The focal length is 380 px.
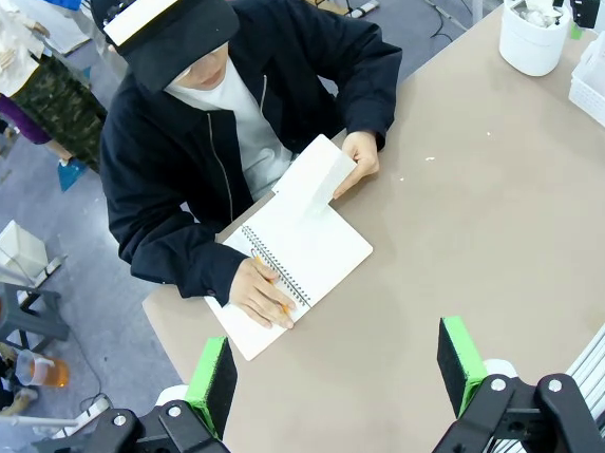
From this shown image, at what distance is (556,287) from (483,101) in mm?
381

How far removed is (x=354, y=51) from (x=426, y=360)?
0.579 m

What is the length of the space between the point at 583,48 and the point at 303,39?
652mm

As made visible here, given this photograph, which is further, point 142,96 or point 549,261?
point 142,96

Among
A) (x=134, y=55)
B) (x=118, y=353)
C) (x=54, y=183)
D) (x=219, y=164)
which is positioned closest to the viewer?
(x=134, y=55)

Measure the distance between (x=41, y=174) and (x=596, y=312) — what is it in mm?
3186

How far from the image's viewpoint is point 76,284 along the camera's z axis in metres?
1.927

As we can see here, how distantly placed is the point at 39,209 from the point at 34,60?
135.6 centimetres

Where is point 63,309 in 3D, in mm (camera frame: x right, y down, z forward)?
(-1385, 489, 1889)

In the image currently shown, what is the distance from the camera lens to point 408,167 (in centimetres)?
66.5

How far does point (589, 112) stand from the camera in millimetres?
588

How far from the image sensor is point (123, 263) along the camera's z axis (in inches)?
74.22

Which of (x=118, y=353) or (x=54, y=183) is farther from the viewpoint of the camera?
(x=54, y=183)

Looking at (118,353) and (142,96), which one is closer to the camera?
(142,96)

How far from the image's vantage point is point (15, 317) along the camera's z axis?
1.496 m

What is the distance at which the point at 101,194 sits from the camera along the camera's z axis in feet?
6.952

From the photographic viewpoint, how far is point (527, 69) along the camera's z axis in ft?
2.097

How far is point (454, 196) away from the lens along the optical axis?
62.1cm

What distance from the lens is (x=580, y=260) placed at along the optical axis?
1.694ft

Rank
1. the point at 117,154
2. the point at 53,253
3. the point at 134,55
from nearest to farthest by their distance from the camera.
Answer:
the point at 134,55 < the point at 117,154 < the point at 53,253

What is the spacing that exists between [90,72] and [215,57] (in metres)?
3.040

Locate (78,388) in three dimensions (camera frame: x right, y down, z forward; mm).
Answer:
(-1195, 868, 1675)

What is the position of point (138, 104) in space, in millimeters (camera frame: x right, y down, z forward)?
(-288, -215, 609)
